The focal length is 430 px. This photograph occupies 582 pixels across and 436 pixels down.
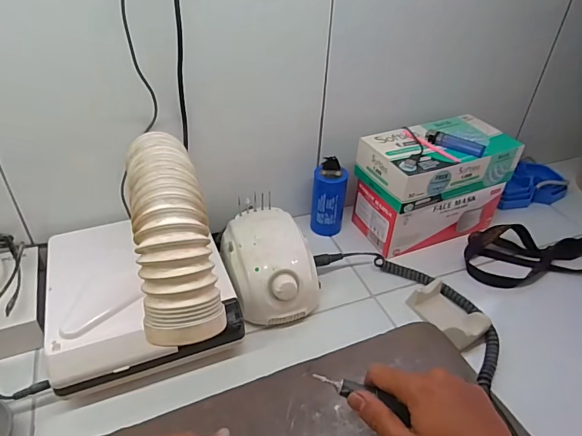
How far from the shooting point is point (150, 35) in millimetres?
467

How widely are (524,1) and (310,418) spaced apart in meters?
0.681

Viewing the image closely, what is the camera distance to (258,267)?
0.507m

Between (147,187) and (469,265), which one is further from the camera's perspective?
(469,265)

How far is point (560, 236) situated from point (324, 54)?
49.0 centimetres

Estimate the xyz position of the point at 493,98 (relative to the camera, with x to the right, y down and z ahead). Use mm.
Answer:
(353, -208, 748)

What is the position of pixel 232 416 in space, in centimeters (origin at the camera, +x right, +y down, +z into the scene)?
(-5.9, 20.0, 43.3)

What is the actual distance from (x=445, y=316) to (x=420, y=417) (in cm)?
19.9

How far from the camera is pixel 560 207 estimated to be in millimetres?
746

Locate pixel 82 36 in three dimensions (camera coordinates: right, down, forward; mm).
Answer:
(-228, -199, 469)

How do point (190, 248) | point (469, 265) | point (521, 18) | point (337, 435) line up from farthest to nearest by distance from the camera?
1. point (521, 18)
2. point (469, 265)
3. point (337, 435)
4. point (190, 248)

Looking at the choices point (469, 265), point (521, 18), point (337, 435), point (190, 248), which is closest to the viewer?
point (190, 248)

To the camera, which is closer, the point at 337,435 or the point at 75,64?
the point at 337,435

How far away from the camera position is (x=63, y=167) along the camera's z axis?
0.528 metres

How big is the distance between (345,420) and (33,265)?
16.15 inches

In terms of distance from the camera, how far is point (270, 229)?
0.541 meters

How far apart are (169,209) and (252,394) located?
0.783ft

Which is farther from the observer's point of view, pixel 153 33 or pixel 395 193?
pixel 395 193

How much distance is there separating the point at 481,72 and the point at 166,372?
0.680 meters

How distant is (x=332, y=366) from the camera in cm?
47.4

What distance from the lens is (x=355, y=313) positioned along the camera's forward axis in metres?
0.556

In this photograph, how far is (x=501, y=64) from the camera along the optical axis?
721 mm

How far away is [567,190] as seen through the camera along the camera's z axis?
767mm
